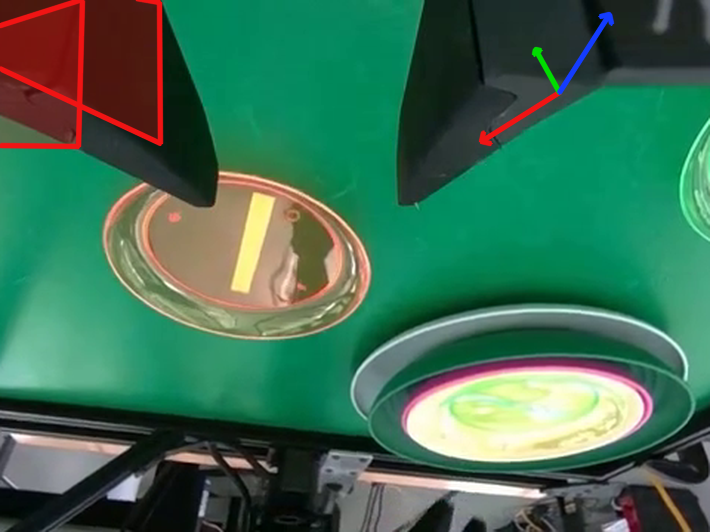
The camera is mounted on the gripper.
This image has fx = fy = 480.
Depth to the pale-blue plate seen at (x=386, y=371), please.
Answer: 38 cm
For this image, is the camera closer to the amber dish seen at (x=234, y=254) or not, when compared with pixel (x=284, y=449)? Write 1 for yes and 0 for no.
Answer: 1
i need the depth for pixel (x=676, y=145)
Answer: 22 cm
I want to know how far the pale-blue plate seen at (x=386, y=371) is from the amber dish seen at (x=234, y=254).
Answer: 16 cm
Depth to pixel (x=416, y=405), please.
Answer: 38 cm
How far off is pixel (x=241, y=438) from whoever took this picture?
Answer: 52 cm
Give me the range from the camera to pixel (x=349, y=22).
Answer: 18 cm
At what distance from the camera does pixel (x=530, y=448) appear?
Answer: 44 cm
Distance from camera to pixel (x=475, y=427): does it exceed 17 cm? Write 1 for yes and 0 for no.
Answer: 1
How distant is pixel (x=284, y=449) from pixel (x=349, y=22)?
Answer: 46 cm
